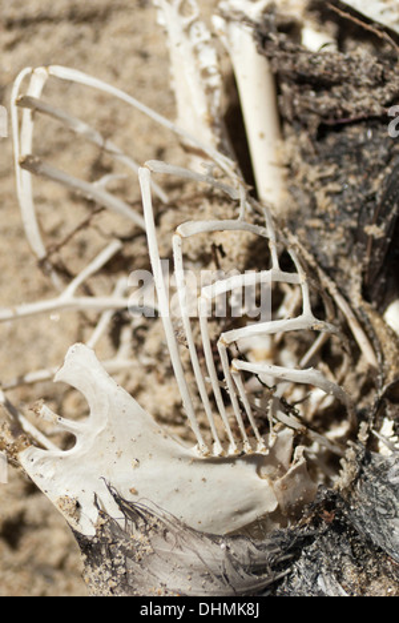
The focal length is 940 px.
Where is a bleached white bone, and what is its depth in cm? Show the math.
Pixel: (153, 465)
Edges: (31, 446), (307, 499)
Size in the image = sqrt((307 - 31)**2 + (499 - 446)**2) = 281 px
Actual size ~ 7.4 cm
Depth = focal length * actual size / size in the image = 940 * 7.4 / 281 = 24.8 cm
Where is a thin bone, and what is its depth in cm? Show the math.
Pixel: (165, 306)
Edges: (138, 171), (202, 453)
Size in the image = sqrt((202 - 138)**2 + (453 - 171)**2) = 289 px
Actual size ~ 7.6 cm
Depth = focal length * actual size / size in the image = 940 * 7.6 / 289 = 24.7 cm
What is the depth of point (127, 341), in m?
0.332
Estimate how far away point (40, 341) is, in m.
0.337
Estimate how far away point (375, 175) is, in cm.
29.1
